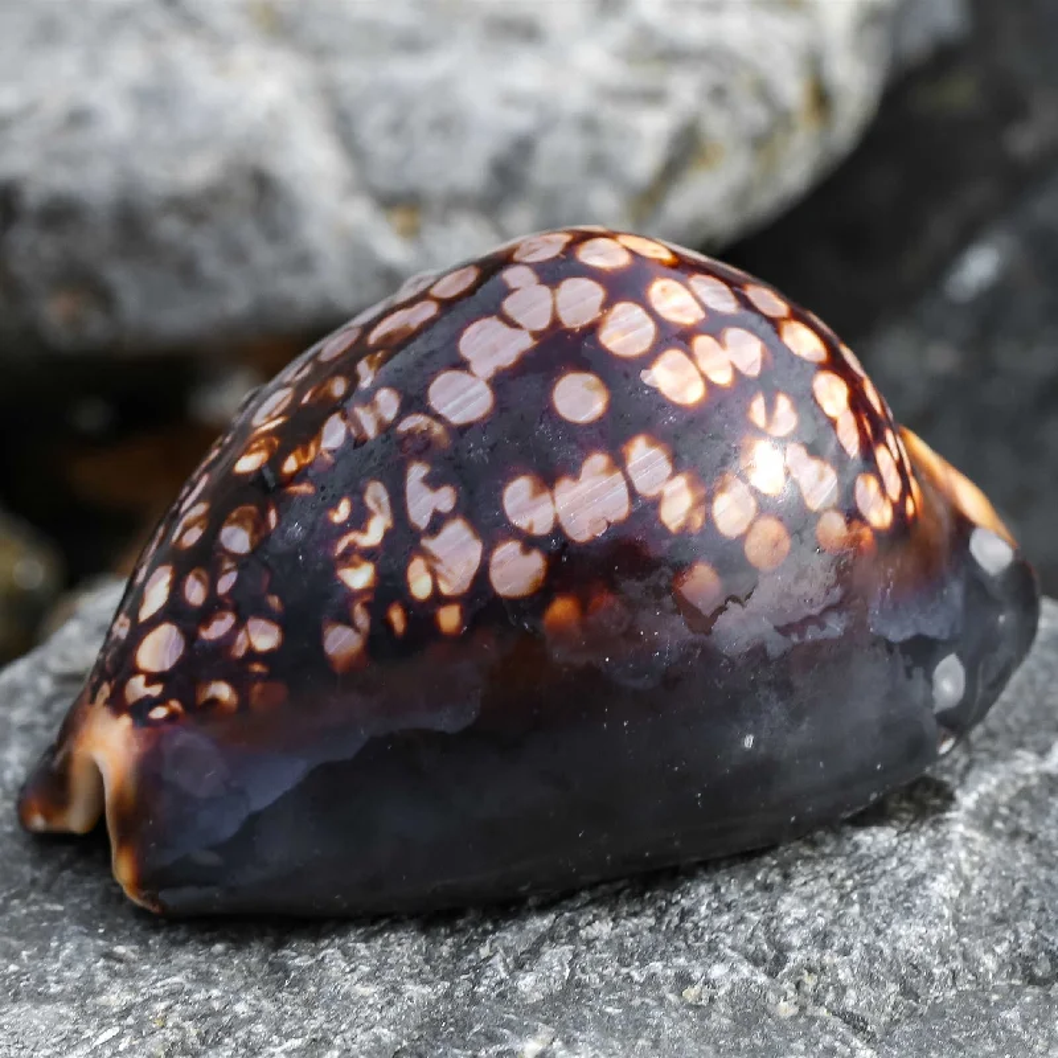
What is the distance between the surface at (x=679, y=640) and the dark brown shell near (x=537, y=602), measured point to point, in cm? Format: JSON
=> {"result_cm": 1.0}
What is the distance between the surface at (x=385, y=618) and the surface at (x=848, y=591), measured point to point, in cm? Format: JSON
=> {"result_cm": 3.3}
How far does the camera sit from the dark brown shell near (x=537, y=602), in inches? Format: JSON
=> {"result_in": 5.5}
